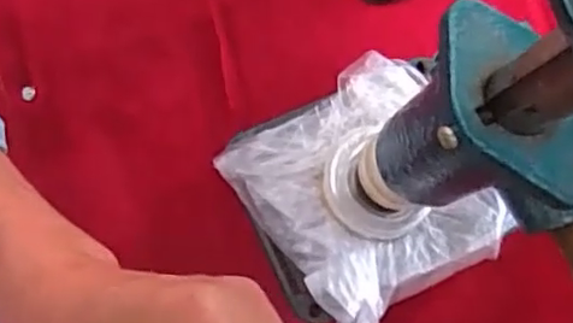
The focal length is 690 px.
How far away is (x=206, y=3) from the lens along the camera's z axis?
43.1 centimetres

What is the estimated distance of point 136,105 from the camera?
0.412 m

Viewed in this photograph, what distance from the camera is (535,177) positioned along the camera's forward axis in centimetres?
22.0

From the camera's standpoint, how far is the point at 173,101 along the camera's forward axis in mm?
416

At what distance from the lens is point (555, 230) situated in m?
0.257

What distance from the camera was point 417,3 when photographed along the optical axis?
0.451 meters

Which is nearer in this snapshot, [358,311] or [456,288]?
[358,311]

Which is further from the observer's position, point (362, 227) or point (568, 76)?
point (362, 227)

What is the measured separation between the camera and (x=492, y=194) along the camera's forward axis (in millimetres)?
401

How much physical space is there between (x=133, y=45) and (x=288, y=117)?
10.6 cm

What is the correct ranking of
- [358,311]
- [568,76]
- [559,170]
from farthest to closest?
[358,311] → [559,170] → [568,76]

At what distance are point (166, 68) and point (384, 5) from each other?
149 mm

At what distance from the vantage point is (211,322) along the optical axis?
0.200 m

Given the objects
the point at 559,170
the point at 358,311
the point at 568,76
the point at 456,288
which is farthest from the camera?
the point at 456,288

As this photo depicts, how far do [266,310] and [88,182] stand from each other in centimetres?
22.8

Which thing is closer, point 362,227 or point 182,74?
point 362,227

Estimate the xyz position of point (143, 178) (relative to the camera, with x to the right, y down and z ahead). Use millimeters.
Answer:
(-88, 11, 417)

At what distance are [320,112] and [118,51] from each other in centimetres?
12.8

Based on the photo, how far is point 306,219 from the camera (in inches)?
15.08

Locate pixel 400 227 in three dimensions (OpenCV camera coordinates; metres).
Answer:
(0.058, 0.033, 0.373)

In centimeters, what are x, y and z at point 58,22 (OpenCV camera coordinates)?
(-14.0, -8.5, 40.2)

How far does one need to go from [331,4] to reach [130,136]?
157 millimetres

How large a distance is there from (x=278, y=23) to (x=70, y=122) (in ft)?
0.484
